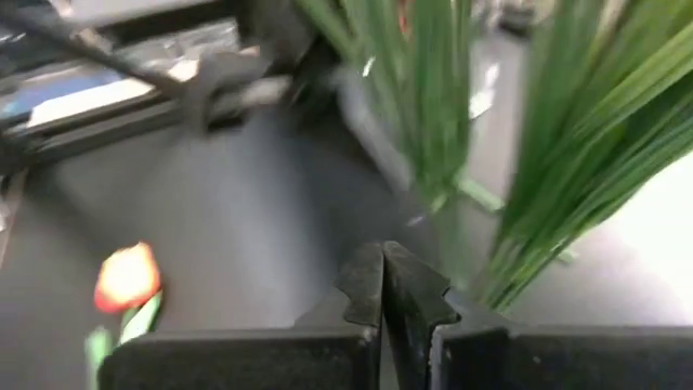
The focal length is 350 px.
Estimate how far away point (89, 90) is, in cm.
54.4
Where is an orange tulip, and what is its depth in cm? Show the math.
Pixel: (128, 285)
Edges: (114, 252), (134, 307)
Apparent size = √((134 − 114)² + (307 − 252)²) = 59 px
Real size ≈ 4.6 cm
Depth = focal length × real size / apparent size = 350 × 4.6 / 59 = 27.3 cm
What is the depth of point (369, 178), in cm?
35.9
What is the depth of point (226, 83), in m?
0.166
